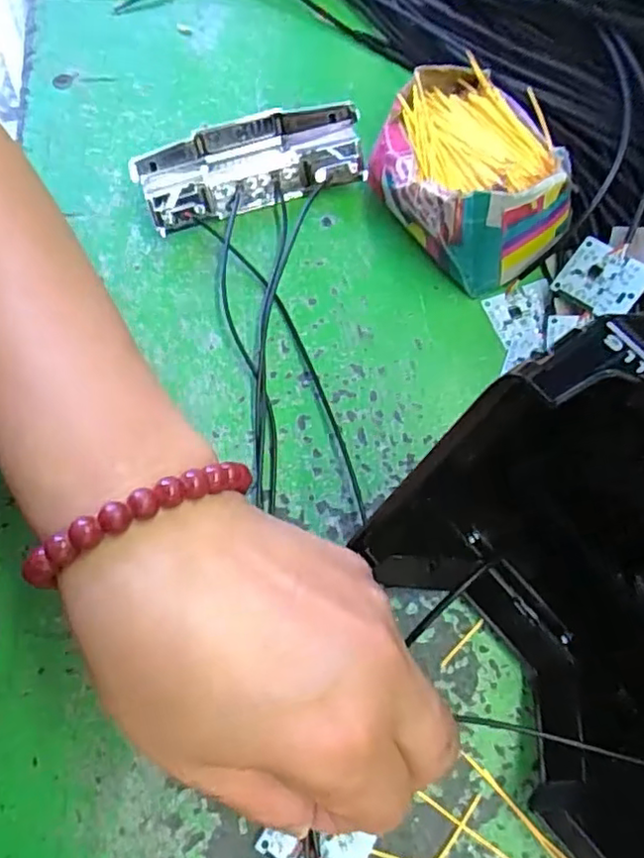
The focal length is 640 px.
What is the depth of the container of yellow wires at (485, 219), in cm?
26.9
